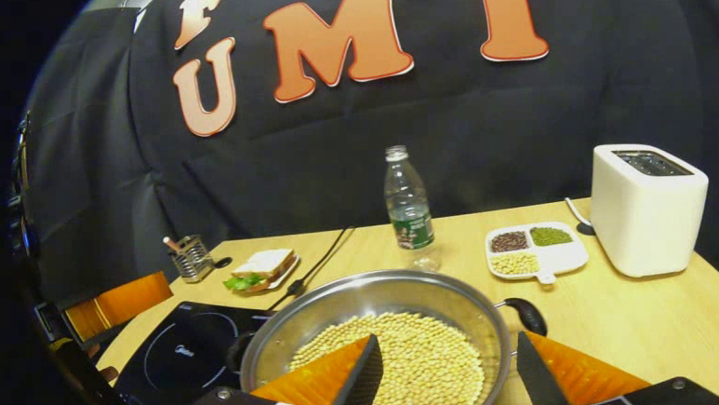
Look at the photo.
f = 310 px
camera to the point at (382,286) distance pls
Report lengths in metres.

0.355m

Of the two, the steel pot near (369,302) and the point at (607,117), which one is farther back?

The point at (607,117)

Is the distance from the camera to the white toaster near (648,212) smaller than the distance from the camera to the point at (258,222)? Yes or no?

Yes

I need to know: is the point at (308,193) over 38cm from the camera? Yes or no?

Yes

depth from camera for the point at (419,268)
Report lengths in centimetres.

44.6cm

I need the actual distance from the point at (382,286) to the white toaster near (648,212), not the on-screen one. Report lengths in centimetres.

33.3cm

